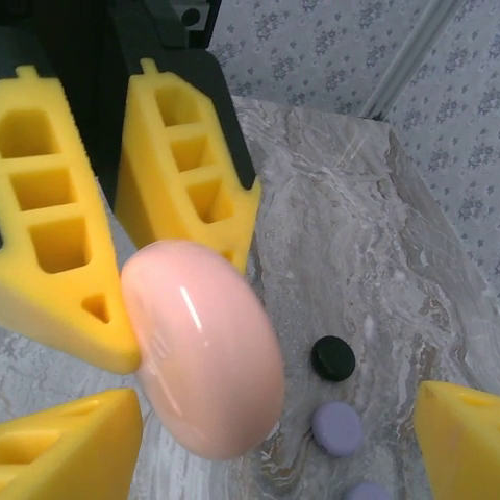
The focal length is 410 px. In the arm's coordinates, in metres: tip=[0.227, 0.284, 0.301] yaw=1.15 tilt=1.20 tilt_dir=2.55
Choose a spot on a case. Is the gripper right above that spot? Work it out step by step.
Case: at (203, 359)
Where the gripper would land: below the picture
Offset right in the picture ≈ -0.024 m
Offset up in the picture ≈ -0.003 m
Picture right, in the arm's axes = (cos(yaw), sin(yaw)) = (cos(1.15), sin(1.15)) = (0.408, 0.913)
Picture up, in the arm's axes = (-sin(yaw), cos(yaw)) = (-0.913, 0.408)
Move = offset right × picture right + offset up × picture up = -0.024 × (0.408, 0.913) + (-0.003) × (-0.913, 0.408) = (-0.007, -0.023) m
Target = tip + move = (0.227, 0.284) + (-0.007, -0.023) = (0.220, 0.261) m
Distance to move = √((-0.007)² + (-0.023)²) = 0.024 m
Lined up (within 0.02 m)? 0.024 ≥ 0.02, so no
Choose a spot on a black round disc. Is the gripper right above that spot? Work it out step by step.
Black round disc: at (334, 358)
Where the gripper would land: below the picture
Offset right in the picture ≈ 0.175 m
Offset up in the picture ≈ 0.156 m
Picture right, in the arm's axes = (cos(yaw), sin(yaw)) = (cos(1.15), sin(1.15)) = (0.408, 0.913)
Picture up, in the arm's axes = (-sin(yaw), cos(yaw)) = (-0.913, 0.408)
Move = offset right × picture right + offset up × picture up = 0.175 × (0.408, 0.913) + 0.156 × (-0.913, 0.408) = (-0.071, 0.223) m
Target = tip + move = (0.227, 0.284) + (-0.071, 0.223) = (0.156, 0.507) m
Distance to move = √((-0.071)² + 0.223²) = 0.234 m
Lined up (within 0.02 m)? 0.234 ≥ 0.02, so no
